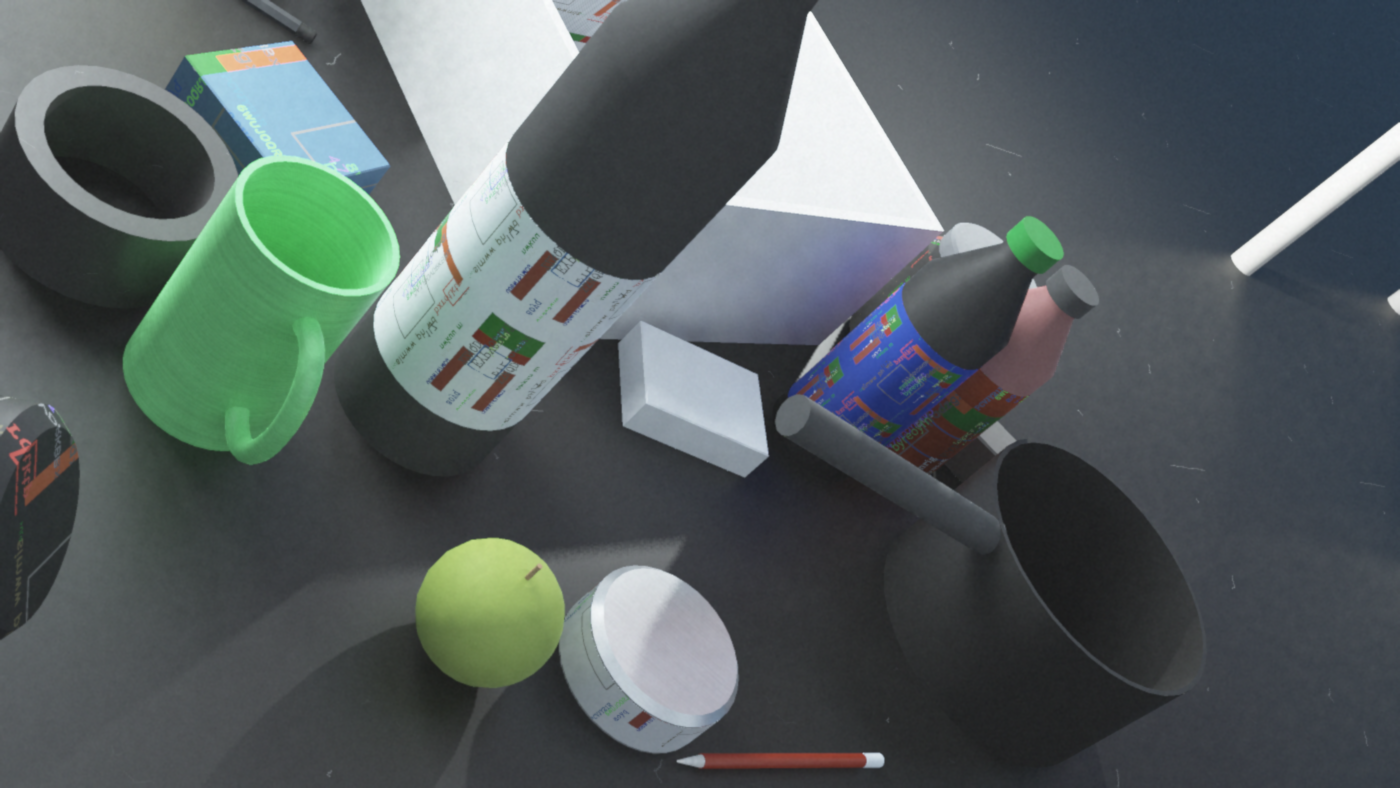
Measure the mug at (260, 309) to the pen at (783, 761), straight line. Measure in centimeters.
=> 34.1
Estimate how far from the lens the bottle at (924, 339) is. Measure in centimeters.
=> 89.2
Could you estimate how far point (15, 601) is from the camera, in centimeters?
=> 48.9
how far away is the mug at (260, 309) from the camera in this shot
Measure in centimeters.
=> 63.3
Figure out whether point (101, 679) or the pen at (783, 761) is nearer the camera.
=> point (101, 679)
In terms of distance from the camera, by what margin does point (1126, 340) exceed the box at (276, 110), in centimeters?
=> 56.3
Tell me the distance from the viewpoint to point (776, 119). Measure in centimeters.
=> 64.4
